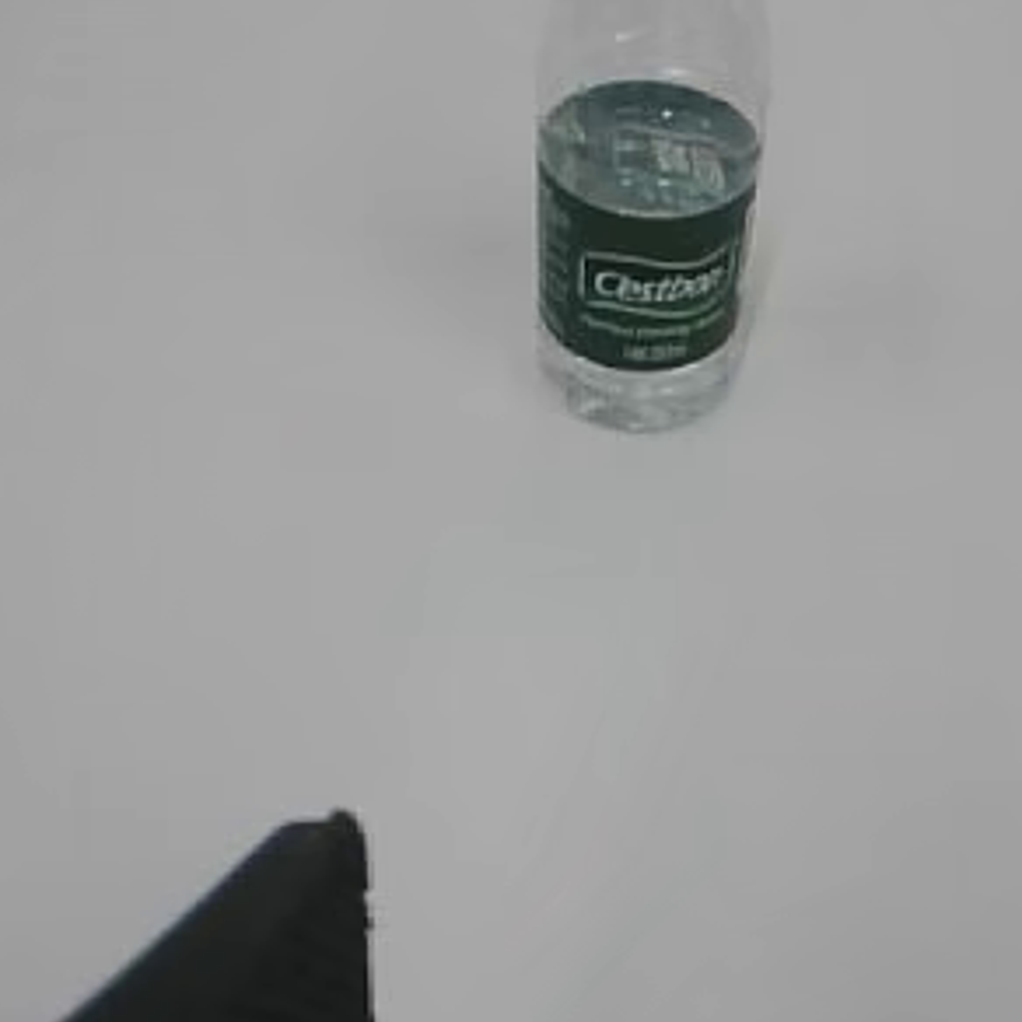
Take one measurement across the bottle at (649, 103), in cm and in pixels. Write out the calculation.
Real size: about 5.5 cm
Opposite edges: (540, 103), (764, 103)
Apparent size = 764 - 540 = 224 px
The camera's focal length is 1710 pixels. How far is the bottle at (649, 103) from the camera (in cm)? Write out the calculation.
Distance from the camera = focal length * real size / apparent size = 1710 * 5.5 / 224 = 42.0 cm
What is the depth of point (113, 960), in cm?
36.9
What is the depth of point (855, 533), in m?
0.469
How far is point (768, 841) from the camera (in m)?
0.402
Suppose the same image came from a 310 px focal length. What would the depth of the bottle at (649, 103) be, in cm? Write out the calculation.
Distance from the camera = focal length * real size / apparent size = 310 * 5.5 / 224 = 7.6 cm
